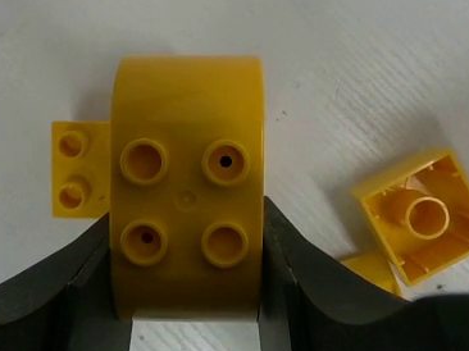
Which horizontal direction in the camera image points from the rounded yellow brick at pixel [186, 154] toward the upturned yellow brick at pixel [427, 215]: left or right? right
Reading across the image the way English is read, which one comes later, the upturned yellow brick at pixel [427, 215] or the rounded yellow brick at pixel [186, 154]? the upturned yellow brick
